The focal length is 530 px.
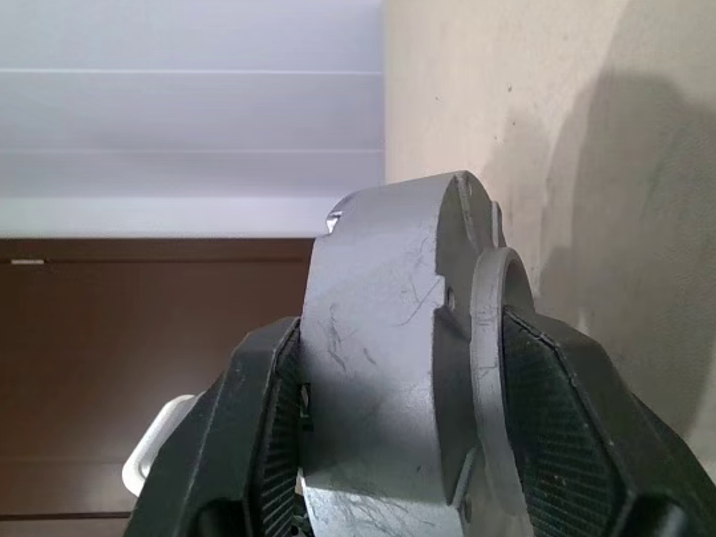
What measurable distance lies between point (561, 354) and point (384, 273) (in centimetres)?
3.2

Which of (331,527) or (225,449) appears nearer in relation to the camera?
(225,449)

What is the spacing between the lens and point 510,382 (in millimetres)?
86

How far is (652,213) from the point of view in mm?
104

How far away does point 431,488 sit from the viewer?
8.2 centimetres

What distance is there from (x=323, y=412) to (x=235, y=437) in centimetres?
2.3

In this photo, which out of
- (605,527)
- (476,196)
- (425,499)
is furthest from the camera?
(476,196)

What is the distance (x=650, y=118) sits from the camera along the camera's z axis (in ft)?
0.347

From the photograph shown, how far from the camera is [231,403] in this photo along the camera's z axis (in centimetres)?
7.0

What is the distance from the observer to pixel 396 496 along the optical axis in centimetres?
8.5

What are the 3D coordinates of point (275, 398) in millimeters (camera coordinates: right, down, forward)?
(-11, 18, 72)

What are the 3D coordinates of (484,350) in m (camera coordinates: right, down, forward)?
(0.021, 0.014, 0.088)

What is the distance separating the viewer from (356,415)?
0.086 meters

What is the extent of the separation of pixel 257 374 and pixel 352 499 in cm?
3.0

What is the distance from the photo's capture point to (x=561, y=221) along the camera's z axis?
148 millimetres

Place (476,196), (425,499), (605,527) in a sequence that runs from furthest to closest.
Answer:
(476,196)
(425,499)
(605,527)

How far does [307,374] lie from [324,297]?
0.049 ft

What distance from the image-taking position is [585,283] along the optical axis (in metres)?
0.132

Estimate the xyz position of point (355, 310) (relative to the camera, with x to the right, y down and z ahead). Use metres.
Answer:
(0.000, 0.007, 0.091)

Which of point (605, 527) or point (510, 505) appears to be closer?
point (605, 527)

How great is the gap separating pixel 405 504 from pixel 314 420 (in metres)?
0.020

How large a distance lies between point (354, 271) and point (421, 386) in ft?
0.080
